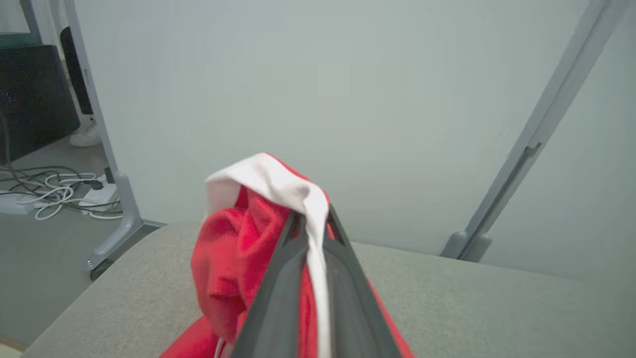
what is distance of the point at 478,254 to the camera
Measured from the camera, the point at 478,254 is 0.680 m away.
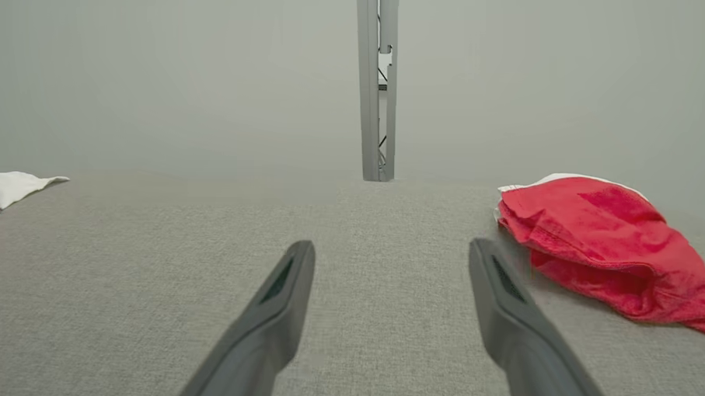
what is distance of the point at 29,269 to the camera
Measured from the camera, the point at 29,269 is 0.328 m away.
